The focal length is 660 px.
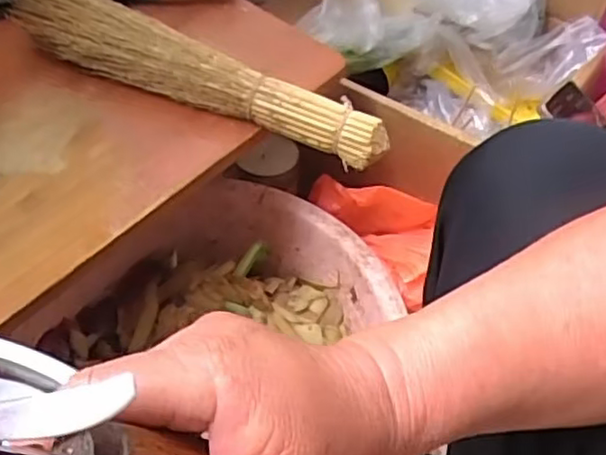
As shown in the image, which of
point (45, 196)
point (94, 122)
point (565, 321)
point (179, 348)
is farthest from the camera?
point (94, 122)

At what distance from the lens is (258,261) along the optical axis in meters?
0.73

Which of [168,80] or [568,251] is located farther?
[168,80]

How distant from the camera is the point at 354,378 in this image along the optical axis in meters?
0.24

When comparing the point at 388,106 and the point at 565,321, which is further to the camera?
the point at 388,106

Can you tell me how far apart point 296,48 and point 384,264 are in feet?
0.84

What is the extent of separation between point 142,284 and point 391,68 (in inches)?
17.06

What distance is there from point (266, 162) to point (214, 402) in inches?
24.70

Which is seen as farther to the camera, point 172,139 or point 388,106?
point 388,106

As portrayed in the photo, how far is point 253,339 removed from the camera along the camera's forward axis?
0.22 m

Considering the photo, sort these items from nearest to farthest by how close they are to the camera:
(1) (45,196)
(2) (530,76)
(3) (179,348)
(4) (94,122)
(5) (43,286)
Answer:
(3) (179,348)
(5) (43,286)
(1) (45,196)
(4) (94,122)
(2) (530,76)

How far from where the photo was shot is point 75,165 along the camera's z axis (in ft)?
1.80

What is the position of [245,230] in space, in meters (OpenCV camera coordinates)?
(-0.064, 0.004, 0.732)

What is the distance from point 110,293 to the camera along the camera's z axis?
708 millimetres

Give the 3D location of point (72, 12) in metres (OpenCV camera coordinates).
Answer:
(-0.204, -0.190, 0.590)

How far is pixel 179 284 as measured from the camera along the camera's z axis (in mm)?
698

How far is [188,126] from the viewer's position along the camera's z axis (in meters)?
0.60

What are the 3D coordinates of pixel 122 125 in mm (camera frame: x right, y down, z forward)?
(-161, -90, 588)

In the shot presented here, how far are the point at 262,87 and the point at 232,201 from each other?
6.56 inches

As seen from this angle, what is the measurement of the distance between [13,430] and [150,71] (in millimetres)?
459

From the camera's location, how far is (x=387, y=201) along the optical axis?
0.74 meters

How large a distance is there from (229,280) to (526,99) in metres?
0.48

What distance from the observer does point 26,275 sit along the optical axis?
0.48 metres
